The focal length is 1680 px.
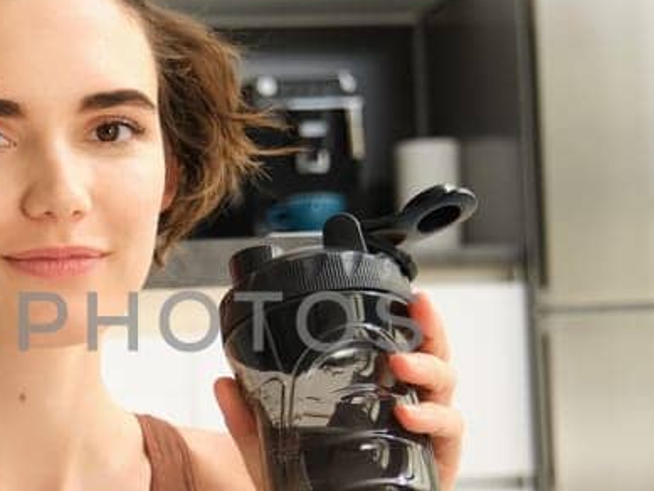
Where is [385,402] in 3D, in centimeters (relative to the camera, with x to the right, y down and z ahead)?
(3, 8, 91)

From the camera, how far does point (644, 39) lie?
2.60 meters

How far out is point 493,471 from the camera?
2.52m

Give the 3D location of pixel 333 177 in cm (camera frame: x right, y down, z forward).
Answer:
(1, -12, 306)

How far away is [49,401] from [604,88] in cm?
159

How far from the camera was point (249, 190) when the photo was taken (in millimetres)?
2904

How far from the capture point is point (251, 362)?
2.98 feet

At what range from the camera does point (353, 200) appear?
3.10 m

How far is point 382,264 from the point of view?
35.5 inches

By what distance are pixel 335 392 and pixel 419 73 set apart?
2.36m

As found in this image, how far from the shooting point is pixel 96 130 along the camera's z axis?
3.57 ft

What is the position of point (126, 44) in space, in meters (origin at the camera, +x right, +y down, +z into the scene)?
(-0.13, -0.13, 1.12)

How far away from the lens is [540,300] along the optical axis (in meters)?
2.54

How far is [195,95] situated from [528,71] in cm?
142

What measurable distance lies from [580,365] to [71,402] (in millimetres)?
1469

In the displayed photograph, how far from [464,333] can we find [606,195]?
0.29 metres

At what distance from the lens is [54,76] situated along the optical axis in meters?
1.07
